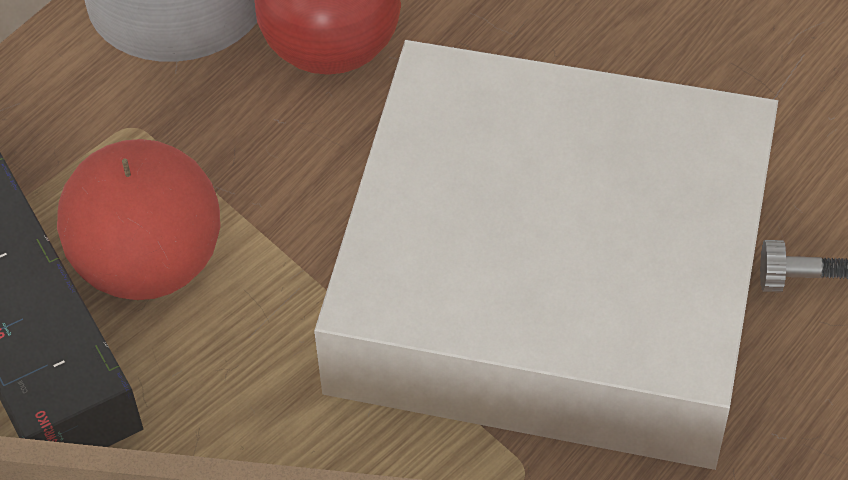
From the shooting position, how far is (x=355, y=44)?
91.0cm

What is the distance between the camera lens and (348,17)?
90.1 centimetres

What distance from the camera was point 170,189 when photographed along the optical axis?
2.719ft

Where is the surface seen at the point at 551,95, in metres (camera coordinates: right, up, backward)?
(0.059, 0.067, -0.867)

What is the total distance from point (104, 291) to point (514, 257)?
18.8 centimetres

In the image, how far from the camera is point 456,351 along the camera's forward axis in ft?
2.58

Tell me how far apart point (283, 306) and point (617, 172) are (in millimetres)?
167

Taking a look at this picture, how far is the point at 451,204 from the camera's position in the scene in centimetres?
83.2

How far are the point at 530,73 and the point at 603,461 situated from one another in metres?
0.19

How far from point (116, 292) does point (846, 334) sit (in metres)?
0.33

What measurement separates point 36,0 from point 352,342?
2.282 ft

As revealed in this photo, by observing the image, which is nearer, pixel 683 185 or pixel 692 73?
pixel 683 185

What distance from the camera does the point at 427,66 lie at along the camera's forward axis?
87.9cm

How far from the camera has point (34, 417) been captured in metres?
0.79

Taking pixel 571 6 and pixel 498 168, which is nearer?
pixel 498 168

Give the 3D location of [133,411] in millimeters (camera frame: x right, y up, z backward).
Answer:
(-127, -75, -816)

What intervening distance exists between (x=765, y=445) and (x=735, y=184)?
0.12m

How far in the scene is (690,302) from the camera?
80.0cm

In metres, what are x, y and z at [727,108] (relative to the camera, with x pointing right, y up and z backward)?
(0.140, 0.061, -0.860)

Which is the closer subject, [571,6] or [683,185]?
[683,185]

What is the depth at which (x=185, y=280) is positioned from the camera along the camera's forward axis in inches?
33.37
